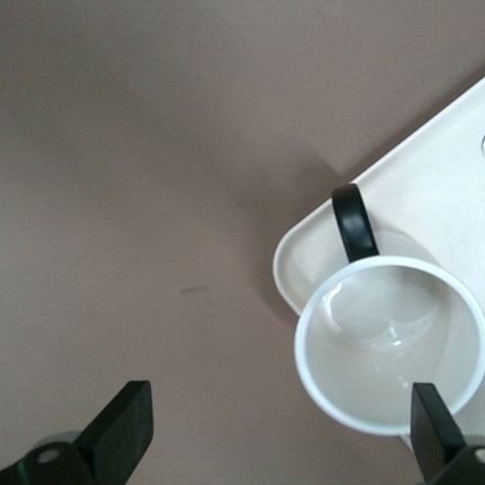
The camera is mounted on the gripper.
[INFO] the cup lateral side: right
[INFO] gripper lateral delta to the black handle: right by 3 cm
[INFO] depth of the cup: 30 cm
